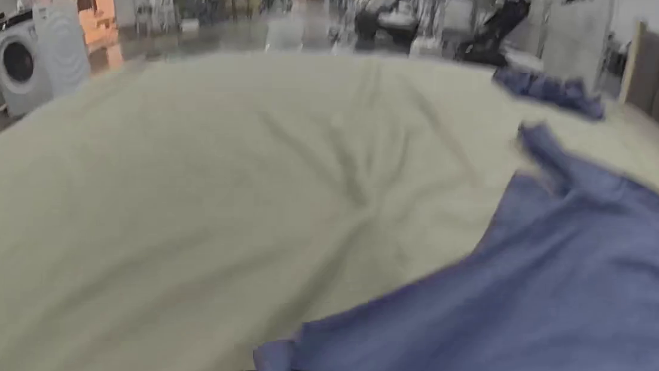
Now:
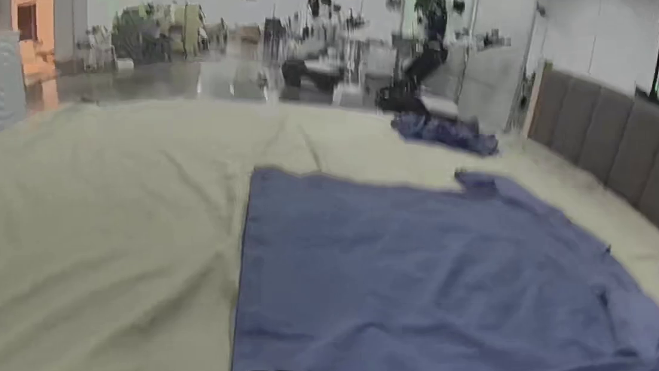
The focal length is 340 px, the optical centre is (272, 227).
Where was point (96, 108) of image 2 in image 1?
[160, 66]
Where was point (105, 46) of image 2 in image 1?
[167, 8]
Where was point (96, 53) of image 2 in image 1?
[159, 16]
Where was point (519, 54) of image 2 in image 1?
[604, 11]
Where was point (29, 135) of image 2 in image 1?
[90, 98]
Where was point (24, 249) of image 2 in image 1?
[79, 232]
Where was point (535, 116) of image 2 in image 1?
[633, 80]
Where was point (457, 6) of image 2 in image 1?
out of view
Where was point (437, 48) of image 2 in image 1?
[518, 0]
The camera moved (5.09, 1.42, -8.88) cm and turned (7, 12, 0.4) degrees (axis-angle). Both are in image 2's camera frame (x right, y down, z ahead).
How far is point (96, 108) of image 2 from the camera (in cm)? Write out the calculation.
Same point in image 1: (160, 66)
Lens distortion: too large to triangulate
Depth ≈ 94.8 cm
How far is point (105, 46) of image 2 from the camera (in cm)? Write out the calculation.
Same point in image 1: (167, 8)
Lens distortion: too large to triangulate
Depth ≈ 567.7 cm
